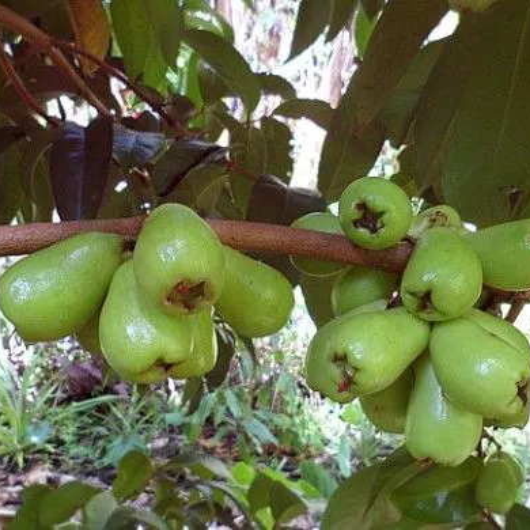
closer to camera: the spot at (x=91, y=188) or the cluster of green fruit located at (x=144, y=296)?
cluster of green fruit located at (x=144, y=296)
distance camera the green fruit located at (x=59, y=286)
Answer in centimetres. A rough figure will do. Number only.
49
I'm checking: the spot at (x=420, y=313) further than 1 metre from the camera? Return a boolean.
false
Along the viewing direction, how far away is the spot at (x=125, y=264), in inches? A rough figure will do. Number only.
20
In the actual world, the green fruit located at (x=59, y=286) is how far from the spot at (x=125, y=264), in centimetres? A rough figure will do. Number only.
3
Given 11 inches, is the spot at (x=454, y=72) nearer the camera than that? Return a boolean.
false
